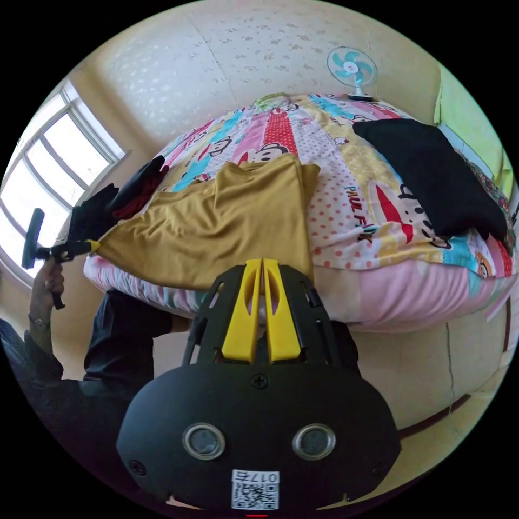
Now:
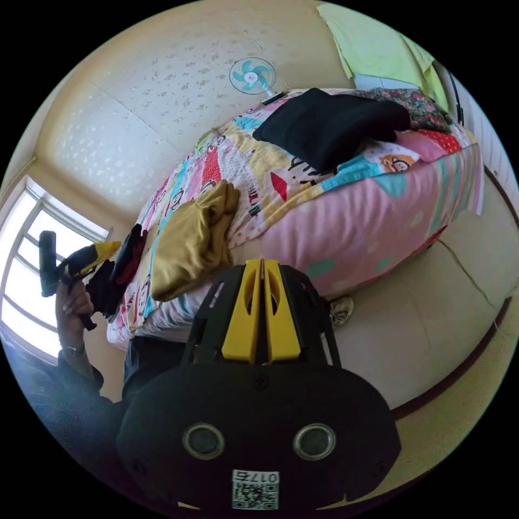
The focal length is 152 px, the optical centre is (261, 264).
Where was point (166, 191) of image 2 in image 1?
[207, 133]
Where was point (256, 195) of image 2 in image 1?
[360, 206]
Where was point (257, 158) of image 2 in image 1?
[352, 153]
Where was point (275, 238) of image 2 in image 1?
[384, 286]
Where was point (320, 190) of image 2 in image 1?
[441, 258]
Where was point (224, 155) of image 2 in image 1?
[300, 124]
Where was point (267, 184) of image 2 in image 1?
[373, 198]
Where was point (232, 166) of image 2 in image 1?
[315, 142]
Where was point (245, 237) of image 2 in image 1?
[346, 263]
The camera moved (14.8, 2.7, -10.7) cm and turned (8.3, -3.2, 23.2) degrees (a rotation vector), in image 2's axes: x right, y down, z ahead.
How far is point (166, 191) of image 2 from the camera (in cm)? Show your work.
Match in image 1: (207, 133)
Lens distortion: too large to triangulate
Depth ≈ 106.3 cm
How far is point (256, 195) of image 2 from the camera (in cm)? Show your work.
Match in image 1: (360, 206)
Lens distortion: too large to triangulate
Depth ≈ 33.8 cm
